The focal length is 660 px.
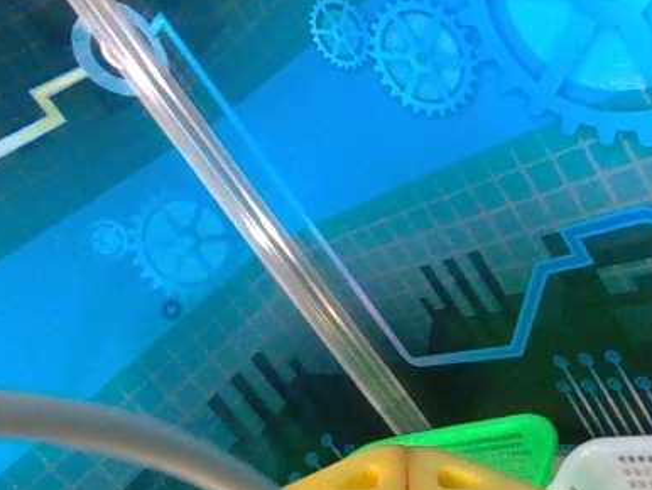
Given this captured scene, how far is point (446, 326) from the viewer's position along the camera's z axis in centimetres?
87.4

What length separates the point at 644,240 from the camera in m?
0.600

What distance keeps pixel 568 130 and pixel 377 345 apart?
516 millimetres

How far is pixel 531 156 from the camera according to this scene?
0.631m

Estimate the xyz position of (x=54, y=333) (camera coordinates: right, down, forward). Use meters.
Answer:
(-0.319, 0.105, 0.822)

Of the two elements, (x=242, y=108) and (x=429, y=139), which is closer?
(x=429, y=139)

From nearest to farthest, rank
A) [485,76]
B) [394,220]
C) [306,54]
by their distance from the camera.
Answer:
1. [485,76]
2. [306,54]
3. [394,220]

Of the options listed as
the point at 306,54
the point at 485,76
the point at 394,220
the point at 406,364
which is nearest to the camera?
the point at 485,76

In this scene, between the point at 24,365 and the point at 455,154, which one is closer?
the point at 455,154

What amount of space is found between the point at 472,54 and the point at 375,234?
0.305 m

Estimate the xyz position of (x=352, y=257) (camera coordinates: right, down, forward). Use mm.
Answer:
(38, 17, 920)

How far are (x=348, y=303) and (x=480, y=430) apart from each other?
0.279 metres

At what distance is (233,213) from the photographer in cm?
97.0

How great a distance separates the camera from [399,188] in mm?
779

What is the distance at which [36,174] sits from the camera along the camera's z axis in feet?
2.771

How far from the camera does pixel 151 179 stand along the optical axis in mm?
923

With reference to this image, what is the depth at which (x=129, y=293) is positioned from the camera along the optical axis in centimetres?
87.6

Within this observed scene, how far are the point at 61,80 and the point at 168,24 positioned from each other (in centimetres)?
15.3

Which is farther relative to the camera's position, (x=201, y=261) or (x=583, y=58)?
(x=201, y=261)

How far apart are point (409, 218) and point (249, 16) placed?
30.2 cm

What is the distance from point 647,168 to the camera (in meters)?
0.556

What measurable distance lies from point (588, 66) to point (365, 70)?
0.815ft

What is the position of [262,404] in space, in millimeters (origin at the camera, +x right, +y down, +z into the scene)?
(-86, 223, 943)
